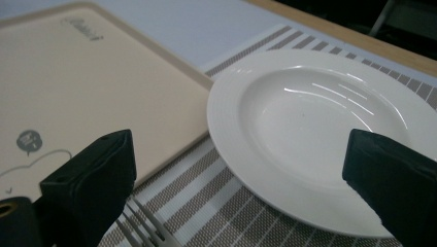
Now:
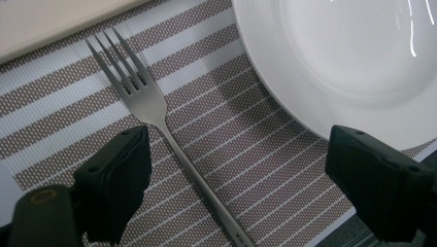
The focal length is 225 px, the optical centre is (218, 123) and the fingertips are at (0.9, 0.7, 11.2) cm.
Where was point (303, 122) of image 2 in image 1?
[314, 223]
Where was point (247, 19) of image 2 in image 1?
[232, 156]
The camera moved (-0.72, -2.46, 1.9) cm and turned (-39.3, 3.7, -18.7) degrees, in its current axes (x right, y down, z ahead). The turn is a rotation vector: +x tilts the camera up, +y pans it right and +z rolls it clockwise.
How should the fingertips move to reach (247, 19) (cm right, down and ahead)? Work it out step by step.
Match in image 1: (232, 156)
Lens distortion: small, but the shift is too small to rely on once the turn is undone
Depth by eye ~ 13.3 cm
Right of the camera = (x - centre x) * depth / focal length = (247 - 218) * 13.3 / 225 = 1.7 cm
Down from the camera = (y - centre y) * depth / focal length = (19 - 123) * 13.3 / 225 = -6.1 cm
Offset = (right, down, depth) - fingertips = (1.7, -6.1, 13.3) - (0.9, 0.7, 11.2) = (0.8, -6.8, 2.1) cm
Would the fingertips close on that exact spot? no
